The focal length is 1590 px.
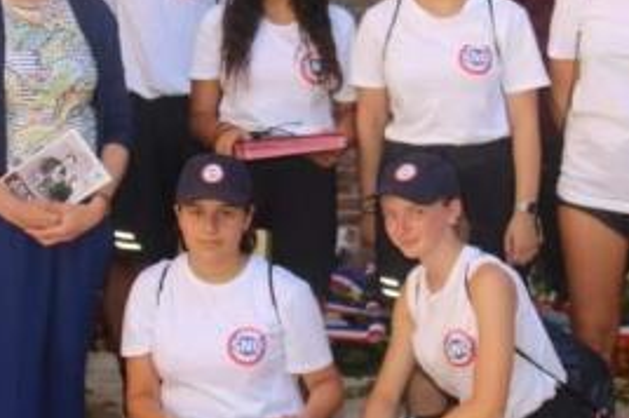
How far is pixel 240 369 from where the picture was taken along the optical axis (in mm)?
4126

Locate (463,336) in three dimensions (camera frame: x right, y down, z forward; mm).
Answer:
(375, 322, 4062)

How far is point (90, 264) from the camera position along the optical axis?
4230mm

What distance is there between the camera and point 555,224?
5.02 meters

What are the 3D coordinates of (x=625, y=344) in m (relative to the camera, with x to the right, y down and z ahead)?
(1.16, 0.50, 6.03)

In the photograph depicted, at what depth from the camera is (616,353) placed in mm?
5996

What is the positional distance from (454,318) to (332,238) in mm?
896

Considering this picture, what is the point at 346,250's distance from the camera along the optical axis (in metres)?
7.22

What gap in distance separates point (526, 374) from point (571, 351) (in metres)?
0.19

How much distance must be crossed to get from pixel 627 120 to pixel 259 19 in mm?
1157

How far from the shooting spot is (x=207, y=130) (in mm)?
4859

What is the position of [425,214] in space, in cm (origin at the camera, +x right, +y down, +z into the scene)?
(28, 1, 398)

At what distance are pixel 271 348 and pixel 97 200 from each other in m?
0.59

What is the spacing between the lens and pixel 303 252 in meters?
4.81

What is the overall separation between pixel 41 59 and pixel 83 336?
0.75 meters

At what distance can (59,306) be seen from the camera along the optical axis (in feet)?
13.7

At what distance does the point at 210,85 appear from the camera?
483cm

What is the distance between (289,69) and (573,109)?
87 centimetres
